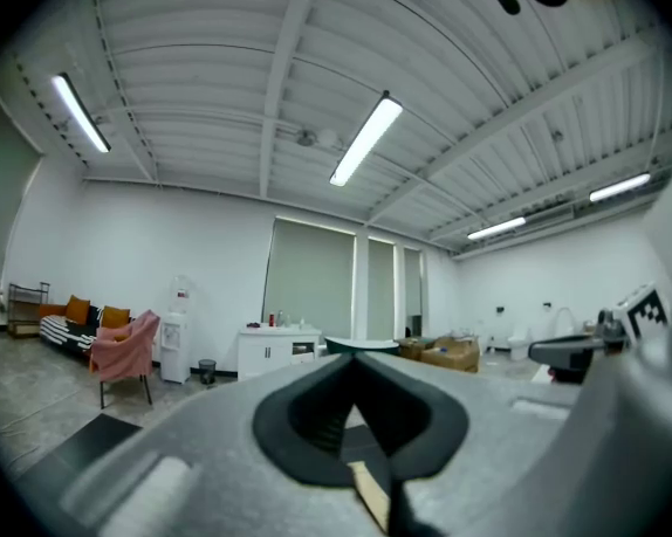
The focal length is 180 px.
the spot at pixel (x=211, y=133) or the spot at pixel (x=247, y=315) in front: the spot at pixel (x=211, y=133)
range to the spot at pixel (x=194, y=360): 195 cm
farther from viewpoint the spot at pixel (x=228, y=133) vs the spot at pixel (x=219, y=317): the spot at pixel (x=219, y=317)
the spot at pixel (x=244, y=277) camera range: 251 cm
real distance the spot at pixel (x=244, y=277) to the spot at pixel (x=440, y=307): 442 cm
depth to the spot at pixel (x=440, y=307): 405 cm
